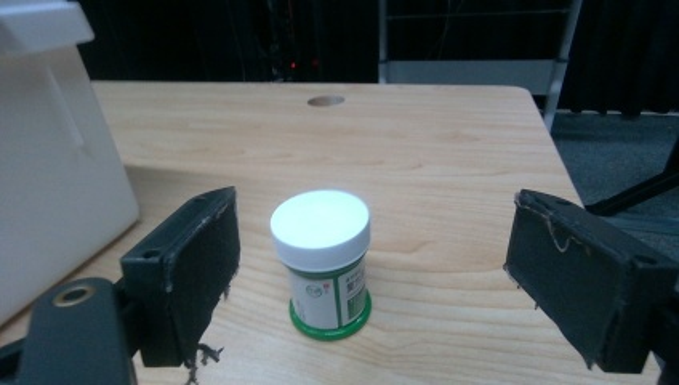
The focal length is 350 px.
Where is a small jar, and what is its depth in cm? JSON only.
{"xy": [321, 218], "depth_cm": 14.4}
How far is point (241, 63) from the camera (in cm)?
175.1
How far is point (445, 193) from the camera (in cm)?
25.2
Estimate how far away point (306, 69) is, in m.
1.741
